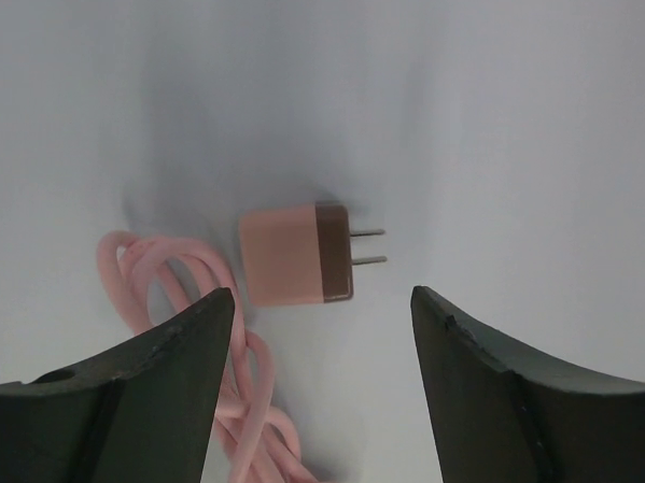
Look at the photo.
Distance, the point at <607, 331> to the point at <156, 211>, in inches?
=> About 9.0 inches
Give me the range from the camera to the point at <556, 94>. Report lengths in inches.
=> About 7.2 inches
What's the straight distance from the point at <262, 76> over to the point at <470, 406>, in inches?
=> About 5.8 inches
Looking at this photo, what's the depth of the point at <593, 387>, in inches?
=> About 2.3 inches
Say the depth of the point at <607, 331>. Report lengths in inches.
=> About 8.3 inches
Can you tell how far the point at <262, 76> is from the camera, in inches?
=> About 6.9 inches
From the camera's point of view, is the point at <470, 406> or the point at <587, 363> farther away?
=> The point at <587, 363>
